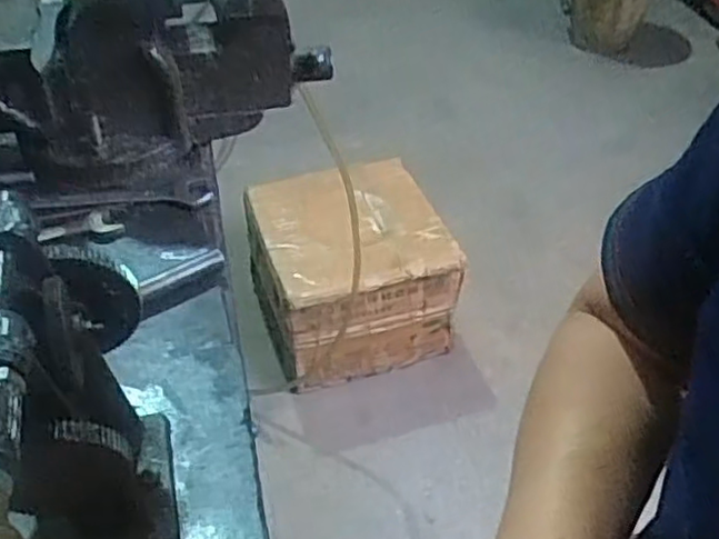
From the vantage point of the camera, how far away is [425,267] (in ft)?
3.74

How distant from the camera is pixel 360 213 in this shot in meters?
1.22

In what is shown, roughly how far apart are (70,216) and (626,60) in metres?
1.93

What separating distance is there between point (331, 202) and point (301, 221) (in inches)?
2.41

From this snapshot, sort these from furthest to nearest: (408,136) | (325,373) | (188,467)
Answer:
(408,136) → (325,373) → (188,467)

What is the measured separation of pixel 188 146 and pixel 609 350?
423 millimetres

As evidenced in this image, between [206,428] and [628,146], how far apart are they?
183.1cm

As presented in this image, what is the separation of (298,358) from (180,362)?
2.198ft

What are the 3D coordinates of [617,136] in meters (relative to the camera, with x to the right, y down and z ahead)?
(0.697, -0.360, 2.057)

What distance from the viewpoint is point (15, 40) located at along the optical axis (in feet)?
1.82

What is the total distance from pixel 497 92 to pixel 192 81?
1.53 metres

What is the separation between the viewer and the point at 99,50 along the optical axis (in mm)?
575

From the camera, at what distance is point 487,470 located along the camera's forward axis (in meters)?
1.12

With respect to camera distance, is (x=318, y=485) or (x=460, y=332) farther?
(x=460, y=332)

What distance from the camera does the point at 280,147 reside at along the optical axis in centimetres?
173.8

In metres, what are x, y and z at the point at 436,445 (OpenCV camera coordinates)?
(0.118, 0.271, 1.169)

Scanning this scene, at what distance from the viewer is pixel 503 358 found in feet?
4.24

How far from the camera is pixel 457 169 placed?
194.2 cm

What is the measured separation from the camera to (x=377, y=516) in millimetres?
1059

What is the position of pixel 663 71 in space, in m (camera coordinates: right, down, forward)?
(0.860, -0.559, 2.153)

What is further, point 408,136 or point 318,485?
point 408,136

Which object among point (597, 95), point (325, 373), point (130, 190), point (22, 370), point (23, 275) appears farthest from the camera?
point (597, 95)

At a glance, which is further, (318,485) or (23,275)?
(318,485)
